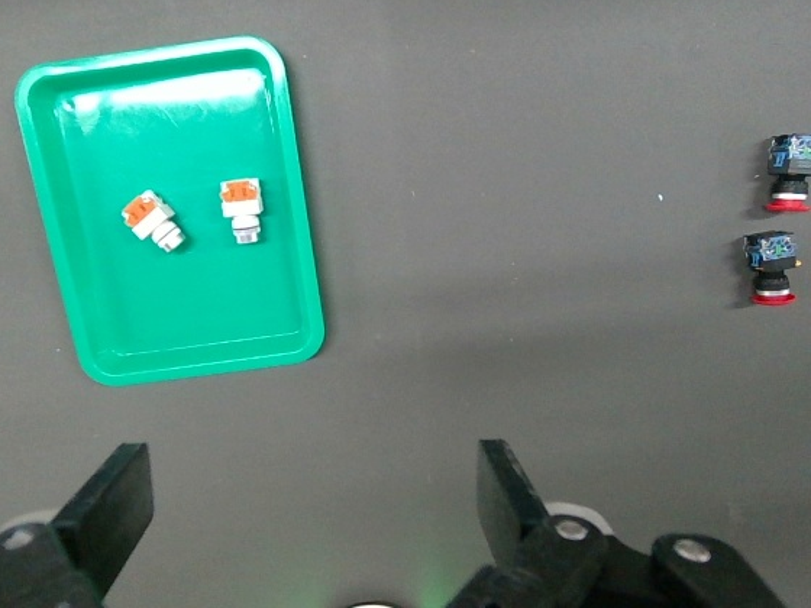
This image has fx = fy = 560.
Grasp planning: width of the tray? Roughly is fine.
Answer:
~262 millimeters.
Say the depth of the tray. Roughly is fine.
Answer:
~569 millimeters.
